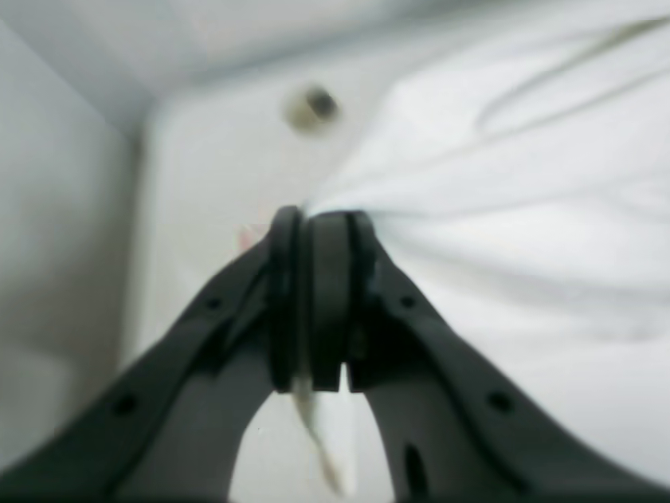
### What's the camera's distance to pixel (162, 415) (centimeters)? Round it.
approx. 6 cm

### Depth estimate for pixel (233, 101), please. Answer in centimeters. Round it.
approx. 62 cm

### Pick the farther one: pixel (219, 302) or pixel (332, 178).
pixel (332, 178)

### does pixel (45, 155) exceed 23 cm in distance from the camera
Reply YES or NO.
YES

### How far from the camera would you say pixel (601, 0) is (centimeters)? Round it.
approx. 49 cm

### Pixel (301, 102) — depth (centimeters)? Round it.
approx. 57 cm

